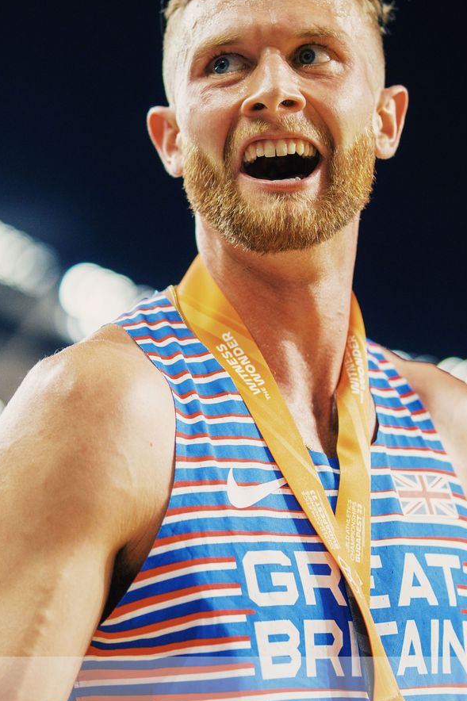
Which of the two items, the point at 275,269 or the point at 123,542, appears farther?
the point at 275,269

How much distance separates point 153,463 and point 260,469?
0.59 ft

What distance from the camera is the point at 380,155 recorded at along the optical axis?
7.35 ft

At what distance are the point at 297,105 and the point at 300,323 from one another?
13.3 inches

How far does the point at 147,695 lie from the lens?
1649 mm

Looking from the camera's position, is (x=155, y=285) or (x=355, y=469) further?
(x=155, y=285)

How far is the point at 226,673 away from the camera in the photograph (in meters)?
1.63

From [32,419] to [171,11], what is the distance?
833 millimetres

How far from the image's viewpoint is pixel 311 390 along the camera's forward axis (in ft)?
6.74

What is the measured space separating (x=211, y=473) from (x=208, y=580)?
160 millimetres

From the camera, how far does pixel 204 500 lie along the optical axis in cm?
170

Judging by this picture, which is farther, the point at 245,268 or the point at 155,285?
the point at 155,285

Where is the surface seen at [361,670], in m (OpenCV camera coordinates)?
(0.17, 0.42, 1.71)

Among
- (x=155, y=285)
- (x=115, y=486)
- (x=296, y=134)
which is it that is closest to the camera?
(x=115, y=486)

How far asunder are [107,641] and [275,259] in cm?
63

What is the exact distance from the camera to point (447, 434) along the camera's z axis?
7.24 ft

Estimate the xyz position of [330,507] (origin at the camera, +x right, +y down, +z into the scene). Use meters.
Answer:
(0.13, 0.22, 1.83)

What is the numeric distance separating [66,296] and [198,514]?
2175 cm

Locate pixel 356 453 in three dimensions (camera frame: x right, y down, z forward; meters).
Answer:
(0.18, 0.15, 1.95)

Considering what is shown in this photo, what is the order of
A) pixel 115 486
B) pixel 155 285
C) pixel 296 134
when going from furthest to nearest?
pixel 155 285, pixel 296 134, pixel 115 486

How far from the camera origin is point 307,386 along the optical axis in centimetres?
205

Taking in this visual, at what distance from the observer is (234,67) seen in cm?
198

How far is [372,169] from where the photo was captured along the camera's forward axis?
210 centimetres
